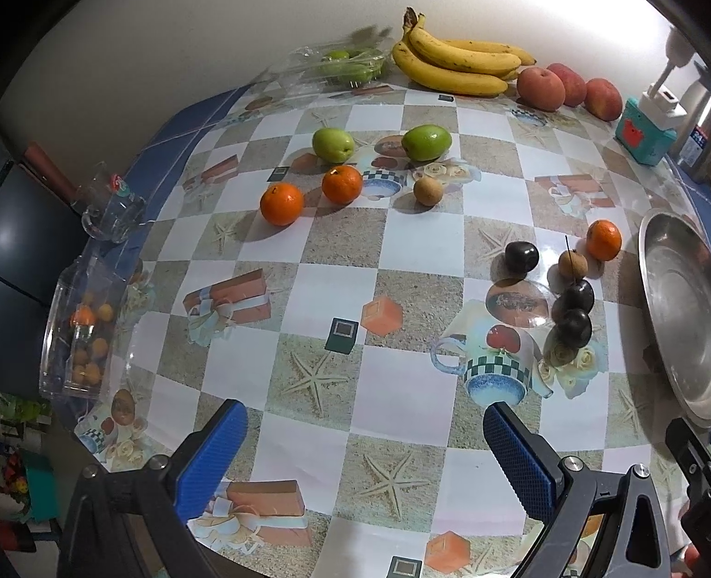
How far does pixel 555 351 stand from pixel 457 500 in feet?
0.41

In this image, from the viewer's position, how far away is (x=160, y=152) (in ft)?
1.38

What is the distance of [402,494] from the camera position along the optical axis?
147 millimetres

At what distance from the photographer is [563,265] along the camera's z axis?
0.583 feet

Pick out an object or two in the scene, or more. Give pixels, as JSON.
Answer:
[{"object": "glass mug", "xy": [111, 210]}]

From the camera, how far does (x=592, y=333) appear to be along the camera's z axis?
165mm

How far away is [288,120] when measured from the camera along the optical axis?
0.33m

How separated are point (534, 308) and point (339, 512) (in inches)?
8.01

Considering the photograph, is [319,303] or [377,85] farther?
[377,85]

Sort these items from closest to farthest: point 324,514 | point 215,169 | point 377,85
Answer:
point 324,514, point 215,169, point 377,85

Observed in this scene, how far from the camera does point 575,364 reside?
0.521ft

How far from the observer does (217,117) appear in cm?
41.5

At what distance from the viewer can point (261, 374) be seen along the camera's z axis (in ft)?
0.66

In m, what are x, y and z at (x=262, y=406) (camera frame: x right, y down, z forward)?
(-0.070, 0.085, 0.189)

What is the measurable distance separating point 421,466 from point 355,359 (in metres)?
0.09

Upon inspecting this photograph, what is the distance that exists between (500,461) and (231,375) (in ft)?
0.65

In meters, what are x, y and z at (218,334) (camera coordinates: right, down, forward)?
(-0.118, 0.037, 0.221)

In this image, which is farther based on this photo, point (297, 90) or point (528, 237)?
point (297, 90)
